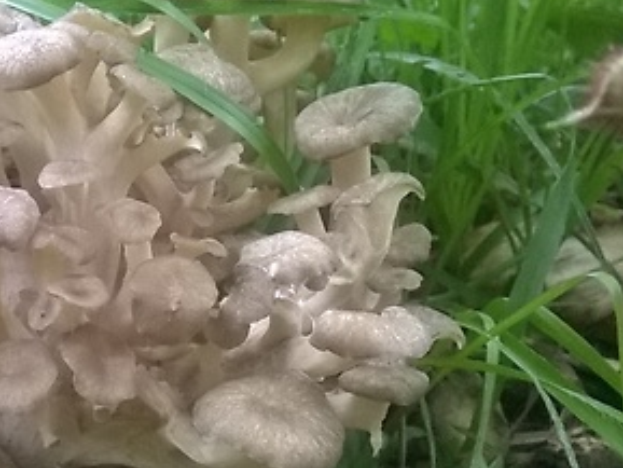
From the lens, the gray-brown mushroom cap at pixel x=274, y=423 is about 0.392 meters away.
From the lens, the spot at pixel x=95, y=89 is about 0.448 meters away.
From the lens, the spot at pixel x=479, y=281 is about 0.513 meters away.
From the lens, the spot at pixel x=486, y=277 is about 0.513 meters away.
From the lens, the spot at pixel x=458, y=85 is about 0.501 meters away.
